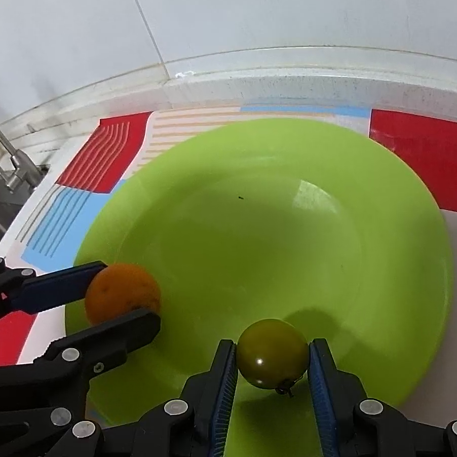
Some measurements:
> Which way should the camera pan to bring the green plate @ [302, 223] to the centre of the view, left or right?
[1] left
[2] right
2
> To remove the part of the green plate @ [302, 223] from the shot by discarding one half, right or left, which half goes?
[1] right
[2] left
1
